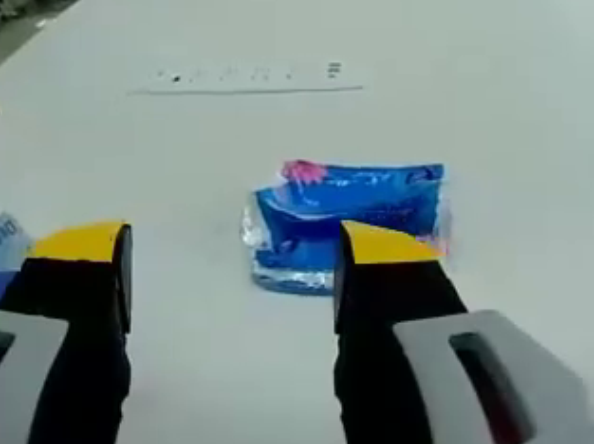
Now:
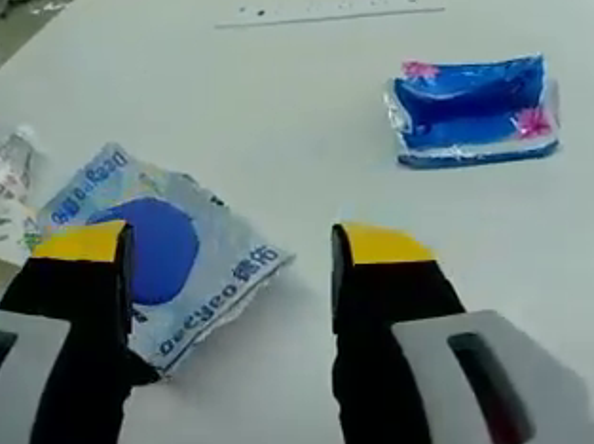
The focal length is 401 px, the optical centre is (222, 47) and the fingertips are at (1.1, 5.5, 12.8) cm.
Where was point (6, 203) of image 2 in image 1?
out of view
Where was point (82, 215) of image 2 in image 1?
out of view
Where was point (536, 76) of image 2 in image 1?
[428, 204]
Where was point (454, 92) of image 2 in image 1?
[324, 213]
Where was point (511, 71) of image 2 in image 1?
[408, 187]
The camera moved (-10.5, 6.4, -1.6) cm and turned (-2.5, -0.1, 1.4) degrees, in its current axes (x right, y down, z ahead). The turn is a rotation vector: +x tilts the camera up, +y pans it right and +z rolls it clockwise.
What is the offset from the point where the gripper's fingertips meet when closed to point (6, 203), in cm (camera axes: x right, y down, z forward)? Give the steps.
In image 1: out of view, so can't triangulate
Estimated depth ≈ 28.5 cm
Right of the camera ≈ -18.3 cm
Down from the camera ≈ 13.3 cm
From the fingertips = (right, down, depth) − fingertips = (-18.3, 13.3, 28.5) − (1.1, 5.5, 12.8) = (-19.4, 7.8, 15.7) cm
Between the fingers? no
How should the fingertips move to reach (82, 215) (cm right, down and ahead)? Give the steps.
In image 1: out of view, so can't triangulate
Estimated depth ≈ 30.3 cm
Right of the camera ≈ -11.8 cm
Down from the camera ≈ 14.2 cm
From the fingertips = (right, down, depth) − fingertips = (-11.8, 14.2, 30.3) − (1.1, 5.5, 12.8) = (-12.9, 8.7, 17.5) cm
Between the fingers? no
